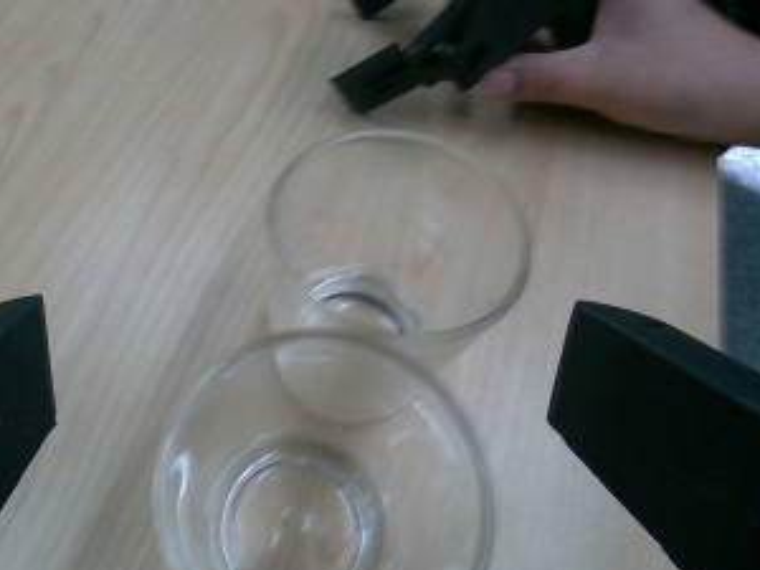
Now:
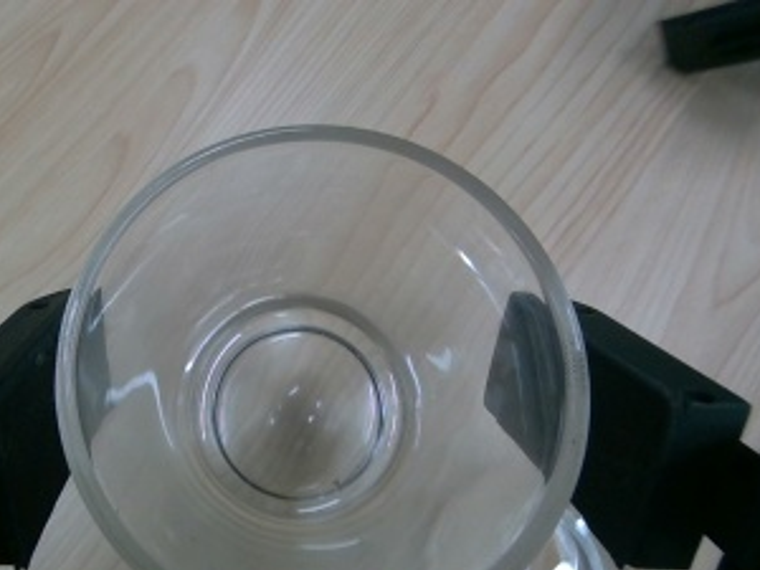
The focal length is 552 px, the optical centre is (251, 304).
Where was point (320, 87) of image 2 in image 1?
[81, 167]
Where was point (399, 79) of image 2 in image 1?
[146, 151]
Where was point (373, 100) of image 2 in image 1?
[127, 169]
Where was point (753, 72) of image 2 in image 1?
[411, 106]
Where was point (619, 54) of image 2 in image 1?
[316, 107]
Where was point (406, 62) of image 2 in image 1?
[151, 137]
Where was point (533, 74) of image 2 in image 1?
[253, 130]
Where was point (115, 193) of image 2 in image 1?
out of view
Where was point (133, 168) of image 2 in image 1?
out of view
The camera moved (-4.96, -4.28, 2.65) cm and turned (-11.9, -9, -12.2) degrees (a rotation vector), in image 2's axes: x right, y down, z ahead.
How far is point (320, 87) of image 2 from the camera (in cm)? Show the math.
Same point in image 1: (81, 167)
Lens distortion: small
Without the rotation = (81, 167) rotated by (11.9, 9, 12.2) degrees = (208, 18)
Disparity in x = 208 - 320 = -112 px
Pixels from centre = 208 - 251 = -43 px
Depth = (focal length × move right - pixels from centre × move ahead) / disparity = (552 × (-4.96) - (-43) × 2.65) / (-112) = (-2737.92 - (-113.95)) / (-112) = -2623.97 / (-112) = 23.4 cm
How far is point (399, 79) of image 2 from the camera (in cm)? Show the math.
Same point in image 1: (146, 151)
Lens distortion: small
Without the rotation = (146, 151) rotated by (11.9, 9, 12.2) degrees = (278, 10)
Disparity in x = 278 - 399 = -121 px
Pixels from centre = 278 - 251 = 27 px
Depth = (focal length × move right - pixels from centre × move ahead) / disparity = (552 × (-4.96) - 27 × 2.65) / (-121) = (-2737.92 - 71.55) / (-121) = -2809.47 / (-121) = 23.2 cm
